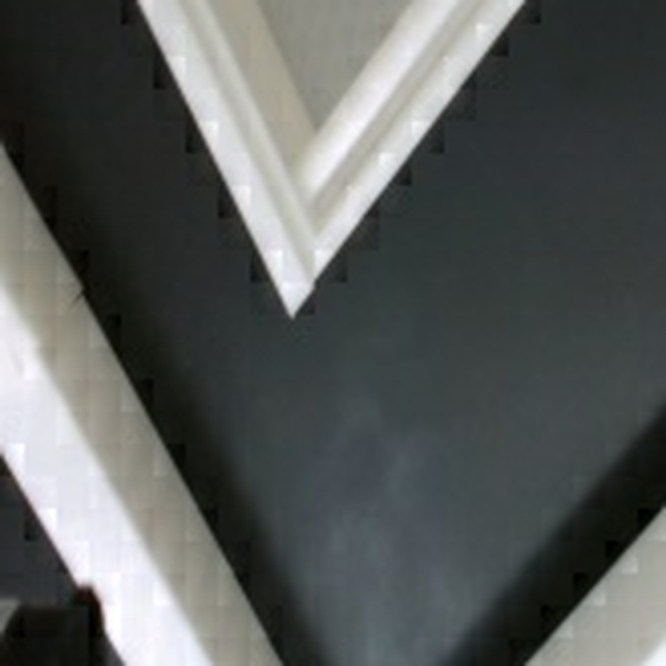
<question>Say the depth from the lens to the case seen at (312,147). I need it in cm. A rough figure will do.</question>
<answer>14 cm.</answer>
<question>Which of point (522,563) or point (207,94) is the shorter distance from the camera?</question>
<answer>Point (207,94).</answer>
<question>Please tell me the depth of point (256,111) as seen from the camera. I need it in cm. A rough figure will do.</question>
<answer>14 cm.</answer>
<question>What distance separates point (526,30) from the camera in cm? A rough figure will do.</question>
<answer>19 cm.</answer>
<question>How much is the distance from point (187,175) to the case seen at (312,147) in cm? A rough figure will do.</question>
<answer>7 cm.</answer>
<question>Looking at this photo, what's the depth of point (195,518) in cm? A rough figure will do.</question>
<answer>21 cm.</answer>
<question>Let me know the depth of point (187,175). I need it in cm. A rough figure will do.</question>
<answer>20 cm.</answer>
